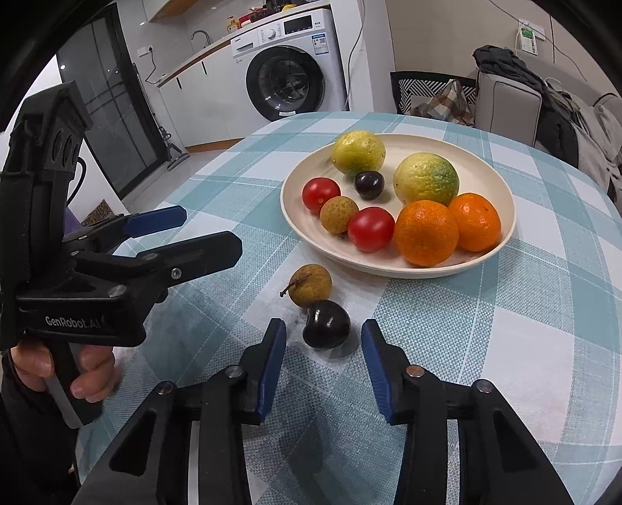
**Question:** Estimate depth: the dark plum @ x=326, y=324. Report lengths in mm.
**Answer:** 117 mm

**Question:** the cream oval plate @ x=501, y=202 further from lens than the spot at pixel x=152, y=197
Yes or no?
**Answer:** No

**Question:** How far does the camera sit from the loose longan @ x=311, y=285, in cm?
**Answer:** 13.3 cm

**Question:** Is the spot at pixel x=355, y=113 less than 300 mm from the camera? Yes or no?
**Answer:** No

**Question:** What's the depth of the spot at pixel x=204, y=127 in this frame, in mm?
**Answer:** 1539 mm

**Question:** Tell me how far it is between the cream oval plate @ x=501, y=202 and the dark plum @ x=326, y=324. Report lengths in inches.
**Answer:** 6.7 in

